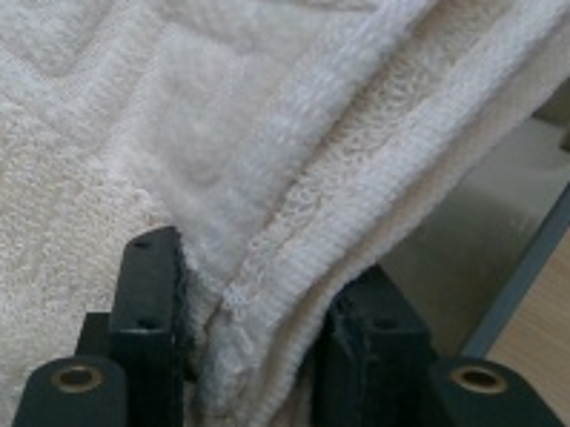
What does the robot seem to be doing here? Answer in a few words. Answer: Gripping or handling a towel
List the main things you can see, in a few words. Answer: Cream towel, black gripper fingers, grey surface with a dark edge, wood-coloured surface
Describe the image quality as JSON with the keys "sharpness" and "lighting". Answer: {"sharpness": "soft and somewhat blurry", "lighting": "dim but adequate"}
What's the camera depth reading for pixel (425, 7)? Answer: roughly 8.0 cm
Checking: how far is the towel located at (10, 141) from my camera right now? Answer: roughly 9.8 cm
